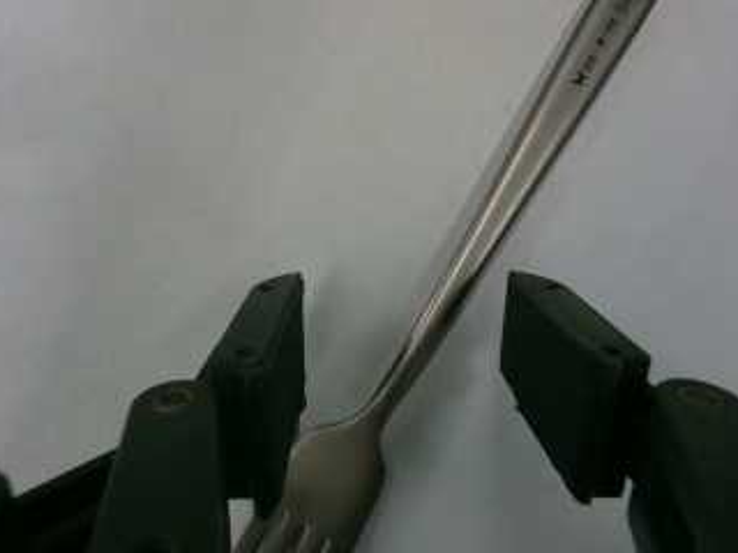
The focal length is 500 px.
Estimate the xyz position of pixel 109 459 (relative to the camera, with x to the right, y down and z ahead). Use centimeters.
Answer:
(-3.4, 2.4, 6.5)

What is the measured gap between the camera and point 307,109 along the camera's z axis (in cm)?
12.0

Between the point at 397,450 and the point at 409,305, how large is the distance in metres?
0.03

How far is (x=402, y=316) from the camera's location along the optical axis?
119mm

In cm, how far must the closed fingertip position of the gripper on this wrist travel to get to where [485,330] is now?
2.0

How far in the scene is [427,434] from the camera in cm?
11.8

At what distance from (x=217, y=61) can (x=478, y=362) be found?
0.315 ft

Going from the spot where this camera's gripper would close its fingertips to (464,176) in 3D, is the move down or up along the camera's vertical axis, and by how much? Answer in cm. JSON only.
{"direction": "up", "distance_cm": 3.2}

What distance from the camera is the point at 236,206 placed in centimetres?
11.9

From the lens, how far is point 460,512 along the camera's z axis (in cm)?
11.7

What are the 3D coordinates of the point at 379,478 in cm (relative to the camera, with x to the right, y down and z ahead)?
(0.2, 4.7, 11.7)

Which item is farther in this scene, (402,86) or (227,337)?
(402,86)

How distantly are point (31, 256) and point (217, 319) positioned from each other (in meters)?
0.05

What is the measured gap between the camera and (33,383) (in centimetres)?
11.7

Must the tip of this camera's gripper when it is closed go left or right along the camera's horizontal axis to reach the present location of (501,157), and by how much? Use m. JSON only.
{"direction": "right", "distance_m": 0.023}

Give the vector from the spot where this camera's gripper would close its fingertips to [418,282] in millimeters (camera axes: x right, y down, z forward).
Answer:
(3, -6, 5)

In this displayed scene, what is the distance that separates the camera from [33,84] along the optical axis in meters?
0.12

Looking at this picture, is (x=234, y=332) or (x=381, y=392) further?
(x=381, y=392)

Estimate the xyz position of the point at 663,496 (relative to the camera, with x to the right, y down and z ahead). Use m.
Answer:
(0.036, 0.027, 0.061)

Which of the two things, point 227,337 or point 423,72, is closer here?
point 227,337

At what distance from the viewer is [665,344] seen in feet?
0.39

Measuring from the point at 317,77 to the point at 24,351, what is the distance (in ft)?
0.32

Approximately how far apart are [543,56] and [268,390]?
103 millimetres

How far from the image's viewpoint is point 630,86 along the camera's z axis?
0.396 feet

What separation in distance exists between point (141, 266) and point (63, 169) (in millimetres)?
31
